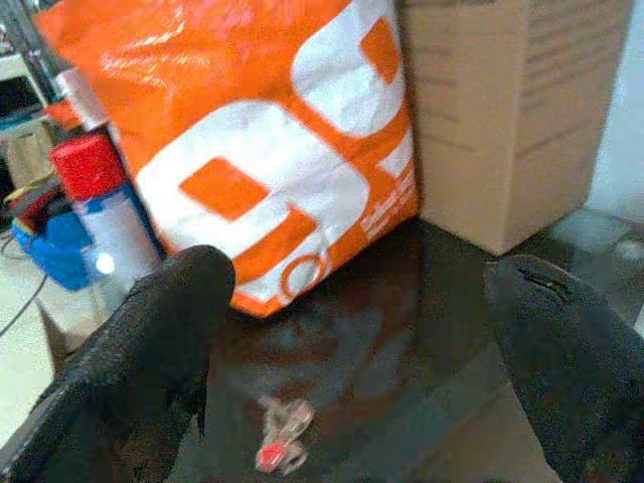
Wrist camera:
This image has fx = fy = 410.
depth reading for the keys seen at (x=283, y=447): 32.2 cm
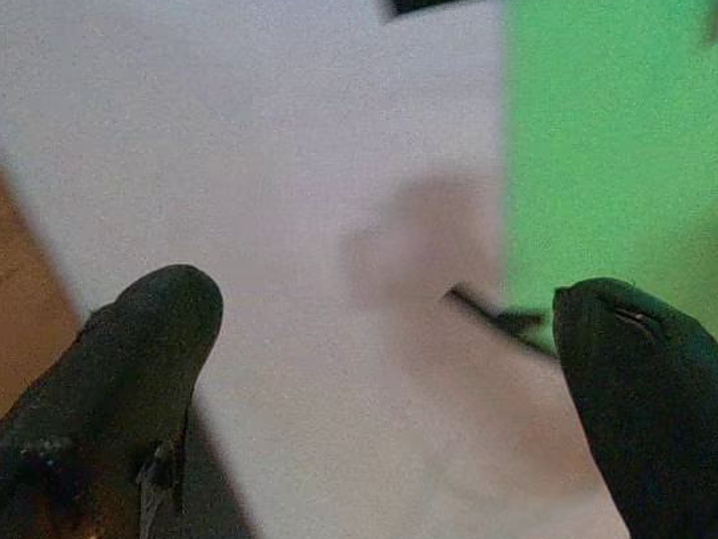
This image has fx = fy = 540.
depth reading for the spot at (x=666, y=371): 7.1 cm
